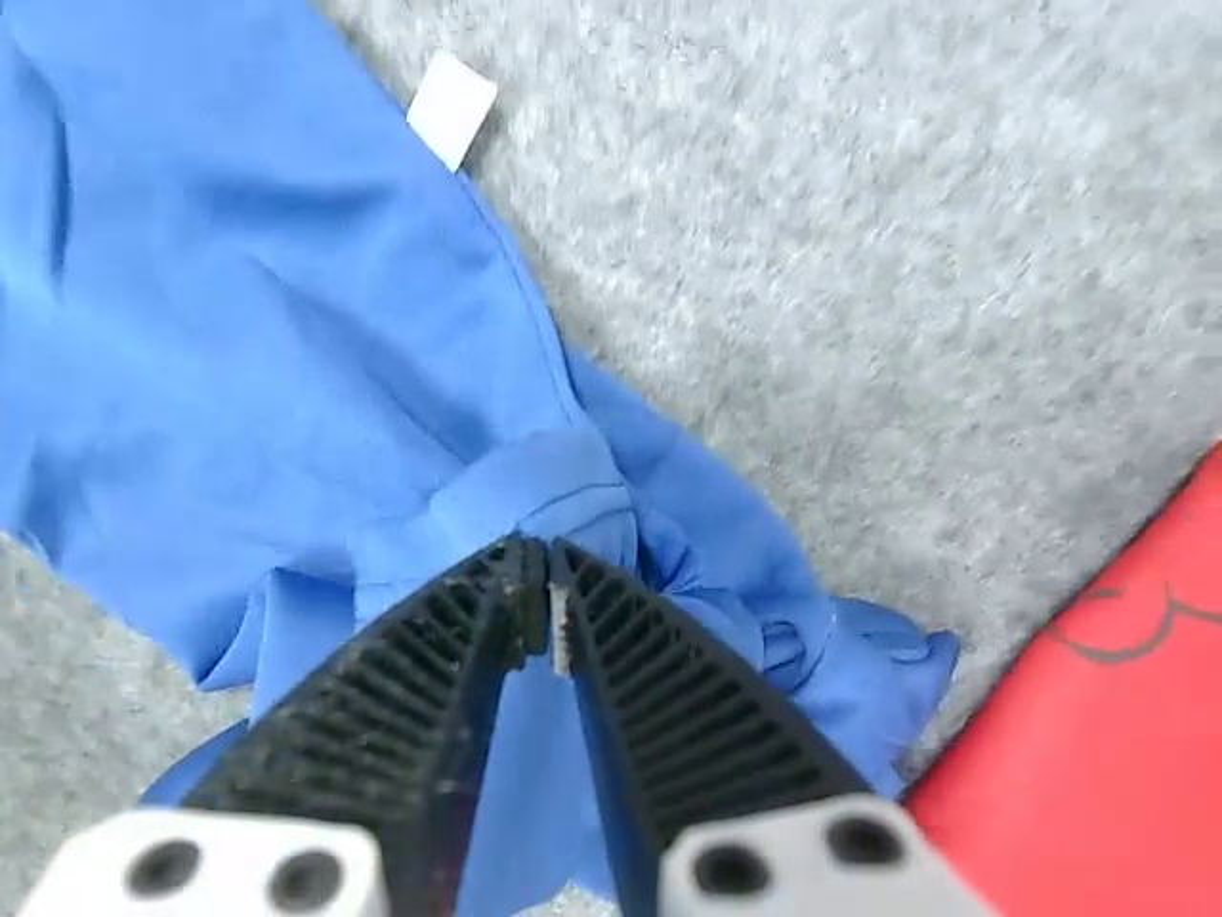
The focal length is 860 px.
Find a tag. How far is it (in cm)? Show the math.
Position in the image: (453, 107)
Opposite edges: (429, 146), (470, 68)
Size in the image = √((470 − 429)² + (146 − 68)²) = 88 px
Physical size ≈ 1.8 cm
Distance from the camera = focal length × physical size / size in the image = 860 × 1.8 / 88 = 17.6 cm
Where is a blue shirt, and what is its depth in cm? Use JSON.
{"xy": [270, 344], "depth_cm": 18.6}
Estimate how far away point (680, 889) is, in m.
0.073
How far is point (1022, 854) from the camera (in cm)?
18.6
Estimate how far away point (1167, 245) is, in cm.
18.7
